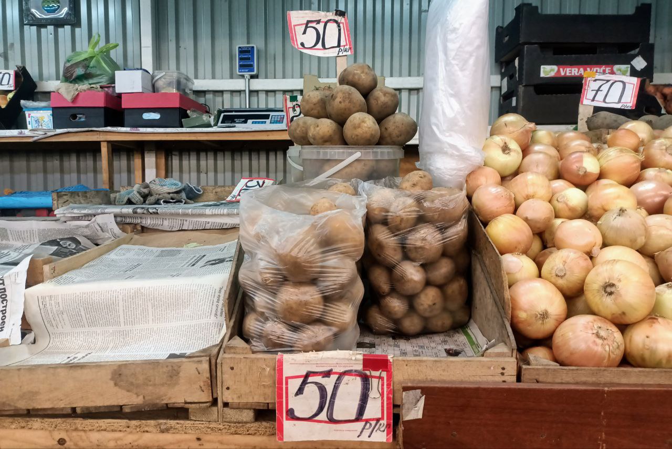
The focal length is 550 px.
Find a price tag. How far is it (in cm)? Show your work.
Pixel: (333, 396)
Endpoints: (275, 395), (391, 398)
Span in pixels = √((391 − 275)² + (398 − 395)²) = 116 px
True span ≈ 13.2 cm
Depth = focal length × true span ÷ span in pixels = 550 × 13.2 ÷ 116 = 62.6 cm
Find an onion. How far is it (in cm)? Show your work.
Pixel: (588, 343)
Endpoints: (553, 339), (624, 346)
Span in pixels = √((624 − 553)² + (346 − 339)²) = 71 px
True span ≈ 8.4 cm
Depth = focal length × true span ÷ span in pixels = 550 × 8.4 ÷ 71 = 65.1 cm
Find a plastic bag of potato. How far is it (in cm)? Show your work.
Pixel: (302, 267)
Endpoints: (297, 349), (304, 187)
Span in pixels = √((304 − 297)² + (349 − 187)²) = 162 px
True span ≈ 20.1 cm
Depth = focal length × true span ÷ span in pixels = 550 × 20.1 ÷ 162 = 68.2 cm
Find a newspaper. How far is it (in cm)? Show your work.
Pixel: (427, 344)
Endpoints: (355, 347), (491, 343)
Span in pixels = √((491 − 355)² + (347 − 343)²) = 136 px
True span ≈ 18.9 cm
Depth = focal length × true span ÷ span in pixels = 550 × 18.9 ÷ 136 = 76.4 cm
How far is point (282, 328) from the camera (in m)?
0.67
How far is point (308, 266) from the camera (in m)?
0.67
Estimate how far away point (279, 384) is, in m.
0.63
